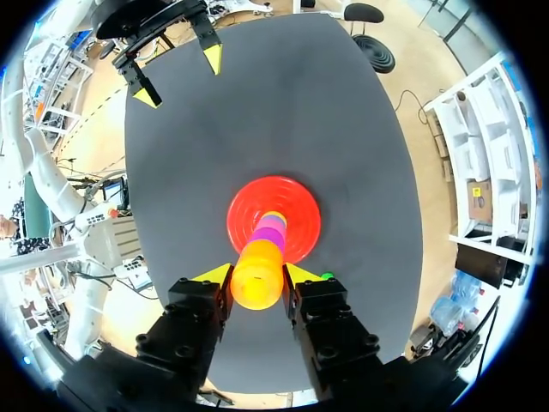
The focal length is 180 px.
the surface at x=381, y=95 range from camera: 30 centimetres
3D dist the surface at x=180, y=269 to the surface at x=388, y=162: 51 centimetres
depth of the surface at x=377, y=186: 31 centimetres
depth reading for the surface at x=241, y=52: 33 centimetres
